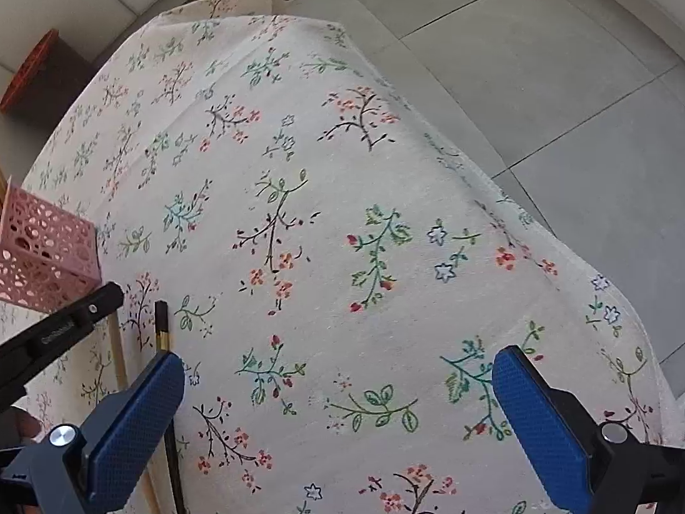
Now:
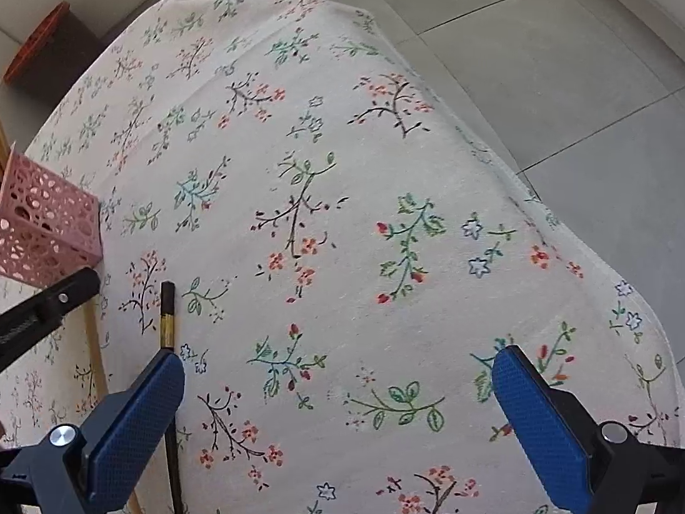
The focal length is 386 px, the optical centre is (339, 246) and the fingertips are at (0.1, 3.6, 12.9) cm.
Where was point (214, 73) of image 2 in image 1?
[194, 97]
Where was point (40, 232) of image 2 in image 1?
[41, 260]
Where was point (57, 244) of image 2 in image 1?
[57, 270]
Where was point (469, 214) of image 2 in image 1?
[433, 221]
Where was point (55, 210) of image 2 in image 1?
[54, 238]
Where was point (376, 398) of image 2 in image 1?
[353, 402]
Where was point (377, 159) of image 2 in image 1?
[345, 173]
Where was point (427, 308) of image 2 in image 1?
[396, 314]
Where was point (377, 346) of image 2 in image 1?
[352, 353]
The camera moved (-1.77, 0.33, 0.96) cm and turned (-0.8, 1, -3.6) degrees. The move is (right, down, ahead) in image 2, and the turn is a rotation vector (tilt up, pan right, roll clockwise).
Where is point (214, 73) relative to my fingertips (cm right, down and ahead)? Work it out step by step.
Same point in image 1: (194, 97)
Lens distortion: large, but it mostly cancels out here
Without the rotation = (194, 97) rotated by (0.8, -1, 3.6) degrees = (195, 81)
Parallax in x = 195 - 214 = -19 px
Pixels from centre = 195 - 339 = -144 px
Depth = (focal length * move right - pixels from centre * move ahead) / parallax = (386 * (-1.77) - (-144) * 0.96) / (-19) = (-683.22 - (-138.24)) / (-19) = -544.98 / (-19) = 28.7 cm
Right of the camera: about -10.4 cm
Down from the camera: about -14.5 cm
From the fingertips = (right, down, depth) - fingertips = (-10.4, -14.5, 28.7) - (0.1, 3.6, 12.9) = (-10.5, -18.1, 15.8) cm
If I closed now, would that point be between the fingertips? no
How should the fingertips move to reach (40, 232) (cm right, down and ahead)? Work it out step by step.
Same point in image 1: (41, 260)
Lens distortion: too large to triangulate
Depth by eye: about 21.4 cm
Right of the camera: about -21.2 cm
Down from the camera: about -1.0 cm
From the fingertips = (right, down, depth) - fingertips = (-21.2, -1.0, 21.4) - (0.1, 3.6, 12.9) = (-21.3, -4.6, 8.5) cm
If I closed now, would that point be between the fingertips? no
